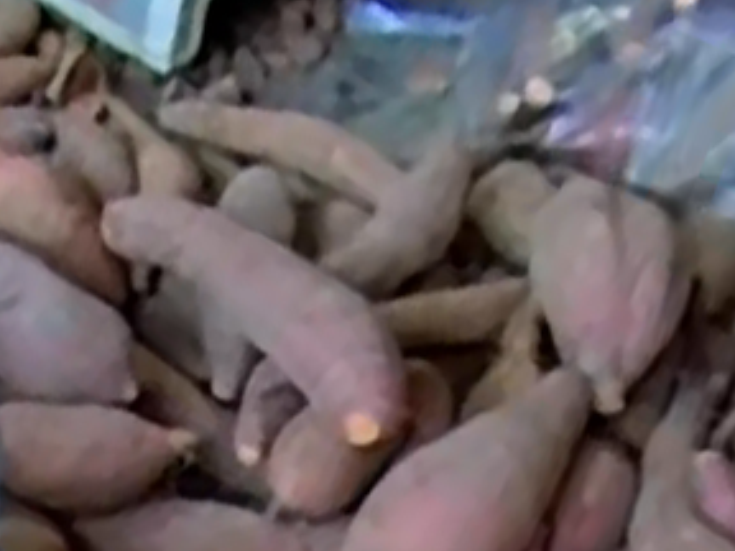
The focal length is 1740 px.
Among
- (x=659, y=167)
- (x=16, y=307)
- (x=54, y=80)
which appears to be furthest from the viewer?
(x=54, y=80)

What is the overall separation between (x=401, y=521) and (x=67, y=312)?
14.8 cm

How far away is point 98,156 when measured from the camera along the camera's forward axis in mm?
741

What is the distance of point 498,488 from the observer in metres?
0.602

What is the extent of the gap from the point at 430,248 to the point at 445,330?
0.117 ft

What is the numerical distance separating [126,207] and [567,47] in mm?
246

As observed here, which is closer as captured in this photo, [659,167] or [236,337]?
[236,337]

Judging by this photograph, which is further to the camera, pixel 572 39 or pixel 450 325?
pixel 572 39

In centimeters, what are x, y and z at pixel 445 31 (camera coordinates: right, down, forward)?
(4.3, -13.5, 96.0)

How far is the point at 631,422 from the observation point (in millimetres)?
704

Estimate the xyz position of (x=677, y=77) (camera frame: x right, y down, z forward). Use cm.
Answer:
(14.0, -9.0, 79.5)

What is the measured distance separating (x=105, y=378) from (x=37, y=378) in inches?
0.99

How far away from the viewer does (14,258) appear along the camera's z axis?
25.07 inches

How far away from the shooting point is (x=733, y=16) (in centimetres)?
83.3

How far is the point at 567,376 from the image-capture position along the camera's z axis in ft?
2.215

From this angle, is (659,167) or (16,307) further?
(659,167)

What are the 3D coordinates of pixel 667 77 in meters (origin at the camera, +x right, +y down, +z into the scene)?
(0.136, -0.090, 0.800)

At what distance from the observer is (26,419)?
1.984 ft

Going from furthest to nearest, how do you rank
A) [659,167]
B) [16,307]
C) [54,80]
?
[54,80] > [659,167] > [16,307]

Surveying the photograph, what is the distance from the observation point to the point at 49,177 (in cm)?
71.4

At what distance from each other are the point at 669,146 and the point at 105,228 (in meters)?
0.261

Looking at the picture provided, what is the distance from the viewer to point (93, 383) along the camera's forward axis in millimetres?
637

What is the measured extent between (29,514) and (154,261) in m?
0.131
